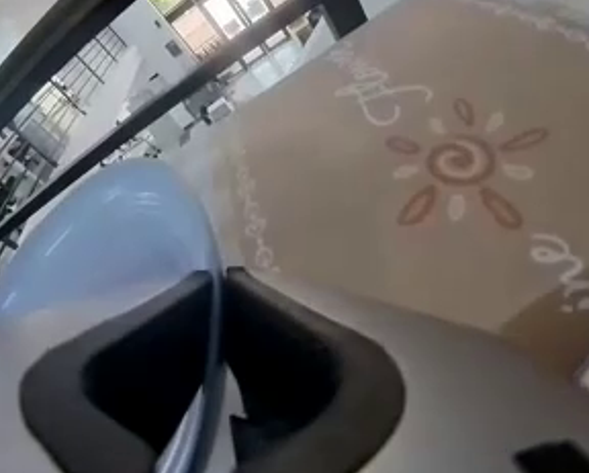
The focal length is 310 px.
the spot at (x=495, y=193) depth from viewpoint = 19.0 cm
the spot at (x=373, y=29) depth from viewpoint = 32.3 cm
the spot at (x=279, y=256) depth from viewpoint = 24.9 cm
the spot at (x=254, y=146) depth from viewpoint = 32.8 cm
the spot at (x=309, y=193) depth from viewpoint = 26.4 cm
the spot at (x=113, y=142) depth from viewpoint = 49.3 cm
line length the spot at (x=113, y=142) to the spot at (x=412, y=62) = 51.0 cm
